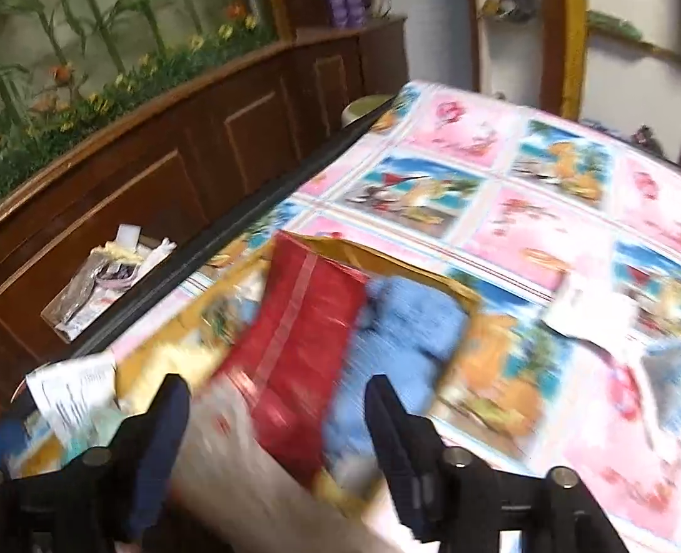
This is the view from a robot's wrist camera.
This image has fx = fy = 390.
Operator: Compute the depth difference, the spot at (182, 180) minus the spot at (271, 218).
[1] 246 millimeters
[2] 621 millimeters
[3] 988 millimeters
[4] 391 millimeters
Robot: 2
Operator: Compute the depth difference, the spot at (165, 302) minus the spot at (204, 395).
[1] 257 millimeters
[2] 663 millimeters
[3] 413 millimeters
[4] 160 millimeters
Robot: 4
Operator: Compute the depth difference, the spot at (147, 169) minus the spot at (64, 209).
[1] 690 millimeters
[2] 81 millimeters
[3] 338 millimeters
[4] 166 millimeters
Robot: 4
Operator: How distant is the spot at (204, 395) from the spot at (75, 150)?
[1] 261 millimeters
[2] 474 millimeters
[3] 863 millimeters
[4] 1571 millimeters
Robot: 3
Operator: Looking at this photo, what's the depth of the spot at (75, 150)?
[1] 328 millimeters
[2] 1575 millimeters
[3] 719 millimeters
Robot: 3
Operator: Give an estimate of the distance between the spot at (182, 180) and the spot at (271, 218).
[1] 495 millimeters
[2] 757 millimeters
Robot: 2
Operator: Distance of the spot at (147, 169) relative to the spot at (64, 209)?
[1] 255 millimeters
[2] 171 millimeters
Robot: 1
